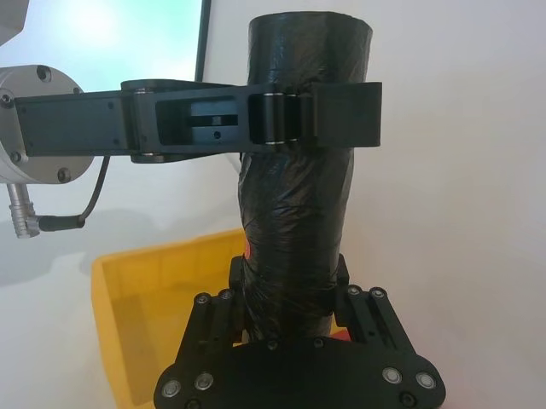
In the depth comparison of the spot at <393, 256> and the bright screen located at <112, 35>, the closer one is the spot at <393, 256>.
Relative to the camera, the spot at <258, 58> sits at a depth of five inches.
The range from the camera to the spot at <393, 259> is fourteen inches.
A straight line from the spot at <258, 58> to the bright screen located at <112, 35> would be thirty-five inches long.
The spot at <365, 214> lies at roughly sixteen inches from the camera.
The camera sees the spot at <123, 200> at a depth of twenty-one inches.
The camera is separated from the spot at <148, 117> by four inches.
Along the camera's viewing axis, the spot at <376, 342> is five inches out.
